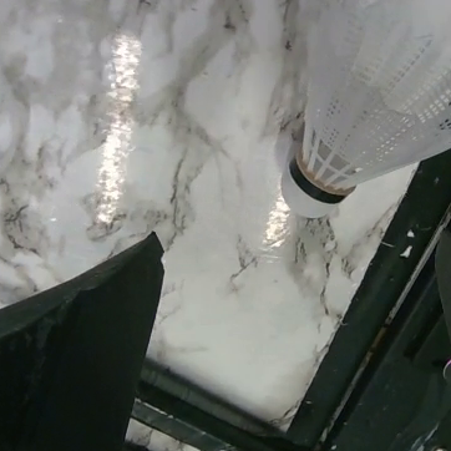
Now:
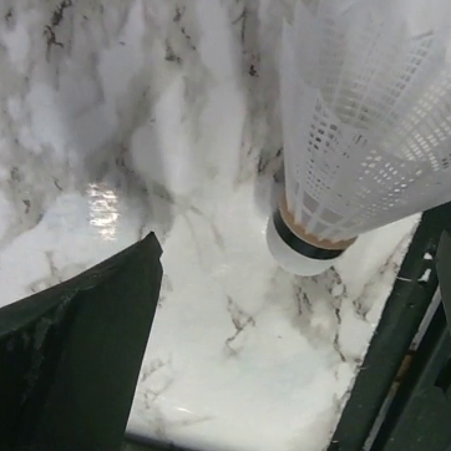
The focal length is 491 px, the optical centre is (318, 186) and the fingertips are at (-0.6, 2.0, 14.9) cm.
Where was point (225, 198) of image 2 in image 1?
[251, 147]
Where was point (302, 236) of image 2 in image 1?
[311, 180]
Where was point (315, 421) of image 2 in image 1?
[295, 371]
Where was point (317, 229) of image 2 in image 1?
[325, 175]
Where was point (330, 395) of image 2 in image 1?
[311, 347]
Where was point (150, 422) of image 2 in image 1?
[153, 343]
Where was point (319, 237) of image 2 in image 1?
[325, 182]
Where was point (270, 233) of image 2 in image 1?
[284, 180]
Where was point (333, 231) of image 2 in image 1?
[337, 177]
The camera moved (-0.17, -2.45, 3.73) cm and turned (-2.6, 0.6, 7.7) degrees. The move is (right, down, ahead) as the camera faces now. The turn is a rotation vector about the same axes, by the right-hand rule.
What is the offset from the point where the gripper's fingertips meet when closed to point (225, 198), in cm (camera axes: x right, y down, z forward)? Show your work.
Match in image 1: (251, 147)
Lens distortion: small
With the camera's turn undone = (251, 147) rotated by (2.6, -0.6, -7.7) degrees = (239, 134)
Parallax in y = 134 - 198 = -64 px
Pixels from centre = 134 - 186 = -52 px
Depth = (focal length × move down - pixels from centre × move ahead) / parallax = (491 × (-2.45) - (-52) × 3.73) / (-64) = (-1202.95 - (-193.96)) / (-64) = -1008.99 / (-64) = 15.8 cm
Right of the camera = (x - centre x) × depth / focal length = (225 - 318) × 15.8 / 491 = -3.0 cm
Down from the camera = (y - centre y) × depth / focal length = (198 - 186) × 15.8 / 491 = 0.4 cm
Offset = (right, down, depth) - fingertips = (-3.0, 0.4, 15.8) - (-0.6, 2.0, 14.9) = (-2.4, -1.6, 0.9) cm
Between the fingers? no
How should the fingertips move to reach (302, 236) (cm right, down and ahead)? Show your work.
Match in image 1: (311, 180)
Lens distortion: small
With the camera's turn undone = (311, 180) rotated by (2.6, -0.6, -7.7) degrees = (304, 159)
Parallax in y = 159 - 236 = -77 px
Pixels from centre = 159 - 186 = -27 px
Depth = (focal length × move down - pixels from centre × move ahead) / parallax = (491 × (-2.45) - (-27) × 3.73) / (-77) = (-1202.95 - (-100.71)) / (-77) = -1102.24 / (-77) = 14.3 cm
Right of the camera = (x - centre x) × depth / focal length = (302 - 318) × 14.3 / 491 = -0.5 cm
Down from the camera = (y - centre y) × depth / focal length = (236 - 186) × 14.3 / 491 = 1.5 cm
Offset = (right, down, depth) - fingertips = (-0.5, 1.5, 14.3) - (-0.6, 2.0, 14.9) = (0.1, -0.5, -0.6) cm
Between the fingers? yes
